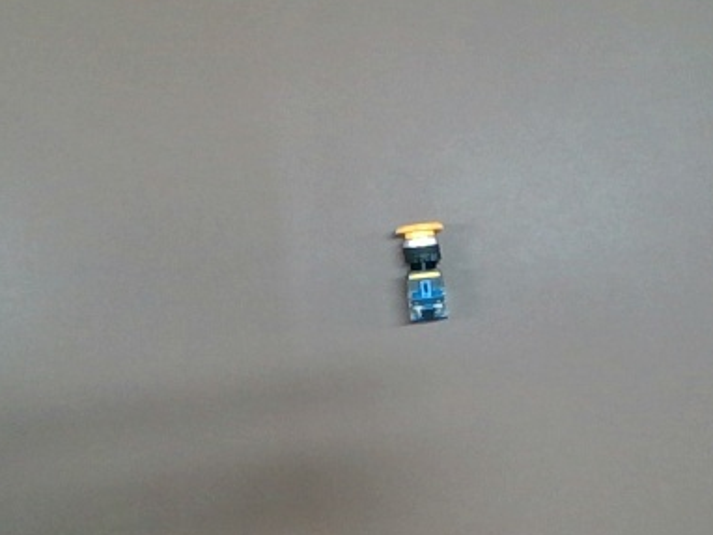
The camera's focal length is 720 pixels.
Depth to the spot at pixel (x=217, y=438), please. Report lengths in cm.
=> It's about 60.9 cm away.
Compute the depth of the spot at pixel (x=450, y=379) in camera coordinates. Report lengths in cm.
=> Approximately 59.7 cm.
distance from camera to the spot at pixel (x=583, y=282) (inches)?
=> Somewhere near 23.3 in.
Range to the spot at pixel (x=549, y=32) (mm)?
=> Maybe 596 mm.
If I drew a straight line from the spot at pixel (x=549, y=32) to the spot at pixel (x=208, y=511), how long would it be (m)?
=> My estimate is 0.492 m.
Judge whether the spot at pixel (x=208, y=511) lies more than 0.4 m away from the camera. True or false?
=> true
